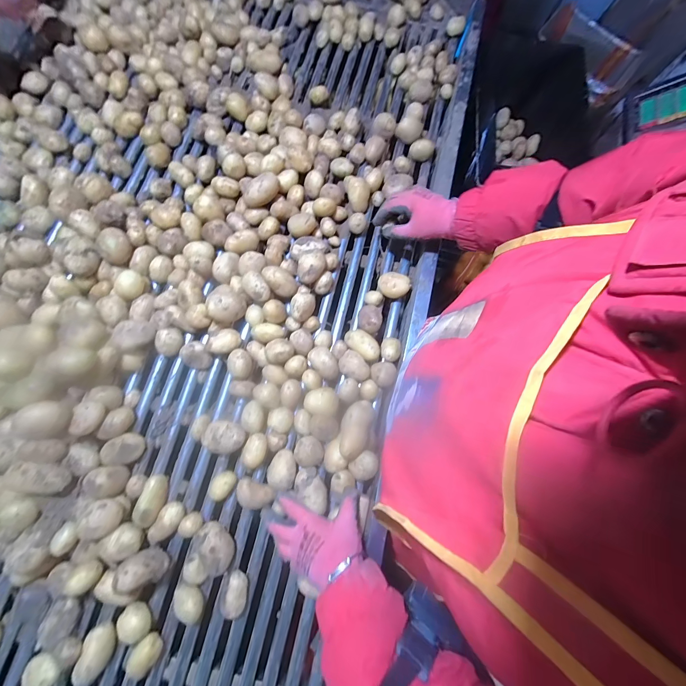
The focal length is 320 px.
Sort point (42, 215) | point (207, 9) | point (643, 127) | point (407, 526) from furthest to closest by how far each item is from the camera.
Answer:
point (643, 127) → point (207, 9) → point (42, 215) → point (407, 526)

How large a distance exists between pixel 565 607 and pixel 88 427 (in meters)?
0.553

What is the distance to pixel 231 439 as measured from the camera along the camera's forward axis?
46.6cm

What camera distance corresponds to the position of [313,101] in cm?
66.4

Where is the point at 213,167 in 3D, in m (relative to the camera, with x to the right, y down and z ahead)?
(-0.243, -0.329, 0.593)

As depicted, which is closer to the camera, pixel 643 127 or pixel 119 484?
pixel 119 484

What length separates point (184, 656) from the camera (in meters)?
0.447

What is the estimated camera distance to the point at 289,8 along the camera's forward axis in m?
0.723

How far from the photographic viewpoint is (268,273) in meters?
0.526

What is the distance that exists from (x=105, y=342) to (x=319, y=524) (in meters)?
0.418

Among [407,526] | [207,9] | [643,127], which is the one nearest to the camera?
[407,526]

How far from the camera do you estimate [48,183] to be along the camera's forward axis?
0.580 meters

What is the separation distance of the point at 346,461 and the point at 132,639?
0.362 m

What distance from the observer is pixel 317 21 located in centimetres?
71.4

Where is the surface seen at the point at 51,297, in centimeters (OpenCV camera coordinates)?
(-46.9, -7.4, 50.8)

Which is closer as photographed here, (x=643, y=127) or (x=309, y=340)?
(x=309, y=340)

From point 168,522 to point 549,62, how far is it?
1375 mm

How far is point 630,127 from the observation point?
2.718 feet

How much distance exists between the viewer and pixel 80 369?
45.4 cm

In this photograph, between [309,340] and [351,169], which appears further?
[351,169]

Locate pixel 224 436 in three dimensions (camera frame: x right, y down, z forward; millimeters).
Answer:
(-176, 139, 469)

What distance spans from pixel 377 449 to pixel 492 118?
0.828 m

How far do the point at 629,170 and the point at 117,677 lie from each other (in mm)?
902
